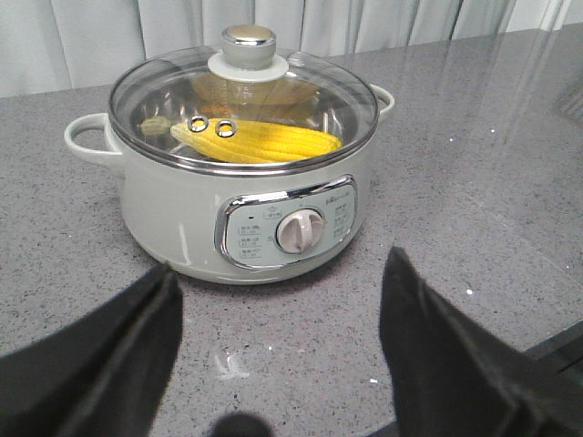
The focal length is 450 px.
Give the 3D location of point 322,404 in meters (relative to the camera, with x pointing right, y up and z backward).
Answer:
(0.021, -0.148, -0.322)

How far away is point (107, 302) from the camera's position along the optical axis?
9.1cm

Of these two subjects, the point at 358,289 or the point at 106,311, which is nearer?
the point at 106,311

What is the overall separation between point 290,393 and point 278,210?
13.4 centimetres

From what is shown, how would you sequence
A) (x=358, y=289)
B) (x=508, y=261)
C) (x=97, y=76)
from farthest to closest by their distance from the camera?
(x=97, y=76) → (x=508, y=261) → (x=358, y=289)

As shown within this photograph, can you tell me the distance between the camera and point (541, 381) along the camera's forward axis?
0.071 m

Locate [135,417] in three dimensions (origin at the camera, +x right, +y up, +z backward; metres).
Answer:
(-0.030, -0.042, -0.086)

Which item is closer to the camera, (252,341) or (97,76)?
(252,341)

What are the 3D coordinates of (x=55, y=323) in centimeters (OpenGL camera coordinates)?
(-19.1, -10.1, -36.2)

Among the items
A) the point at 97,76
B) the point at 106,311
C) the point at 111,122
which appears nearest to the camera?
the point at 106,311

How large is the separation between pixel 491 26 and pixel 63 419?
1185 mm

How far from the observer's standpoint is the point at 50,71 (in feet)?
2.195

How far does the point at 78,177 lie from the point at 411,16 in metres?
0.725

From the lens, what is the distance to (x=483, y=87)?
0.806 metres

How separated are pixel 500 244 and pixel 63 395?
1.568 ft

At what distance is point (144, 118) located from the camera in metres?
0.394

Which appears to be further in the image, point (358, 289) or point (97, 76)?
point (97, 76)

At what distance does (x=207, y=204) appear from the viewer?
0.325m

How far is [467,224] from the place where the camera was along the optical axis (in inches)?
19.46

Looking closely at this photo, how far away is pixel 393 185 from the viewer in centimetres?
54.6

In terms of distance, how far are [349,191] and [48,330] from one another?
0.861ft

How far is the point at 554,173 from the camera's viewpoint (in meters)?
0.589

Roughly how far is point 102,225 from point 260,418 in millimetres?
257
